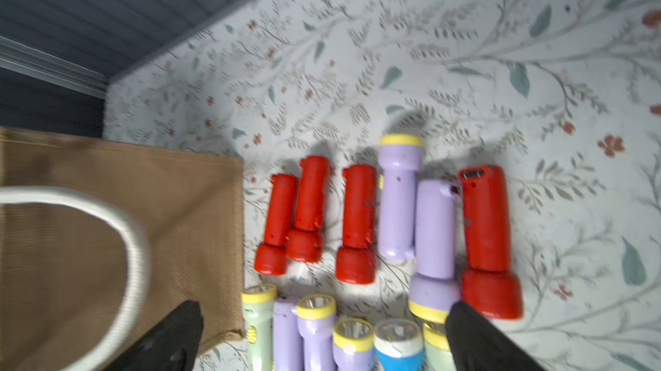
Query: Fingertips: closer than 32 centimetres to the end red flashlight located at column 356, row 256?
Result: yes
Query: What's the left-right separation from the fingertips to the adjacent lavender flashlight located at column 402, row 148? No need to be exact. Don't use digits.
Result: right by seven centimetres
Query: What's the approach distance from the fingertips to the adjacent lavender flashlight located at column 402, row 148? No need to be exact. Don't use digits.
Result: eighteen centimetres
